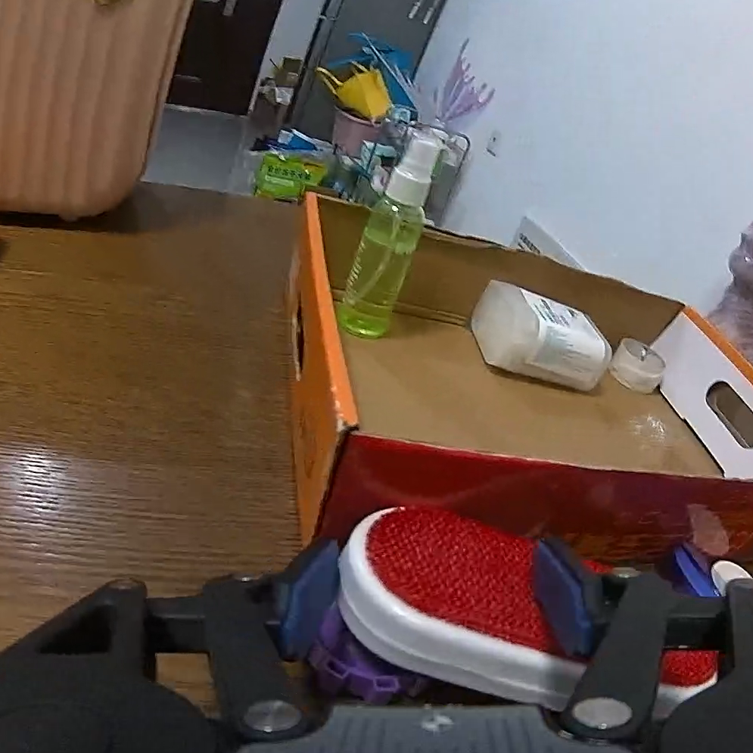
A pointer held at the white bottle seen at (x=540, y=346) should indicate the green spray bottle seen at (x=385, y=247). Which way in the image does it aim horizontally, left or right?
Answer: left
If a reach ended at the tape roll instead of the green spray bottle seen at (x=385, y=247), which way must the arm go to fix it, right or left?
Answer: left
